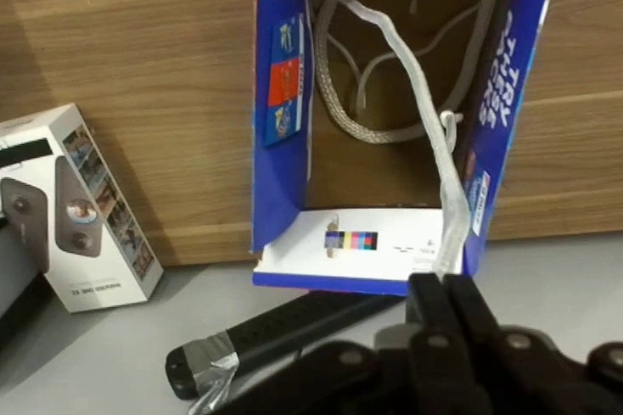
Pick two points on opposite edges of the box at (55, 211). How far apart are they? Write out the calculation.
Physical size ≈ 12.1 cm
Edges: (18, 231), (114, 180)
Size in the image = √((114 - 18)² + (231 - 180)²) = 109 px
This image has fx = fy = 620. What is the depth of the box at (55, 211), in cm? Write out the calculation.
Depth = focal length × physical size / size in the image = 620 × 12.1 / 109 = 68.8 cm
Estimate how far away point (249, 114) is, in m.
0.645
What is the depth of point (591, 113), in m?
0.595
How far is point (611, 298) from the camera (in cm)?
62.5
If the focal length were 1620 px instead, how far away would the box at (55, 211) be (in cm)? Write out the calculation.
Depth = focal length × physical size / size in the image = 1620 × 12.1 / 109 = 179.8 cm
